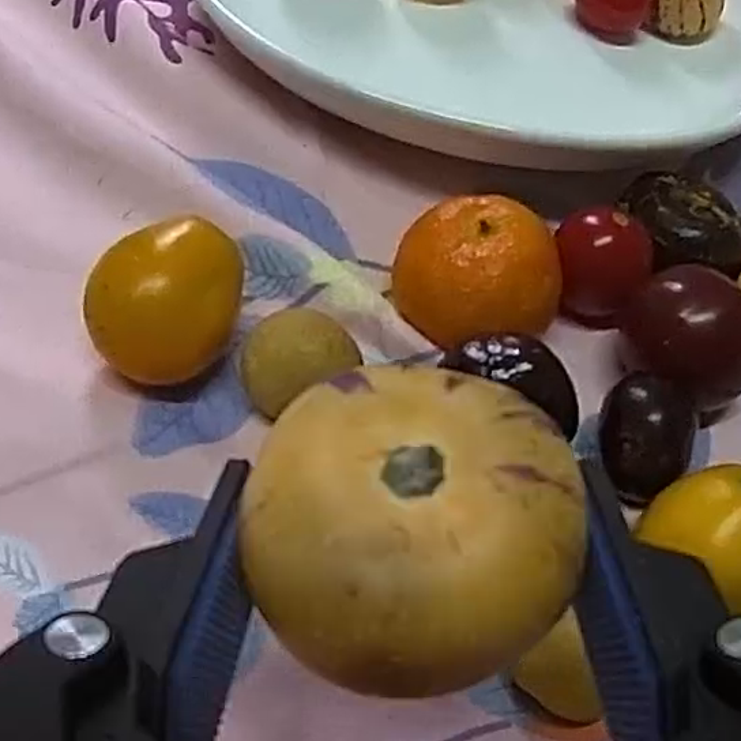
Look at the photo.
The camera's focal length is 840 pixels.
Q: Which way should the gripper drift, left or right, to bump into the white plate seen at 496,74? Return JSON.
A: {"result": "right"}
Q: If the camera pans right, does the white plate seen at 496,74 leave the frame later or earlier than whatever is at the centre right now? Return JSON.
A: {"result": "later"}
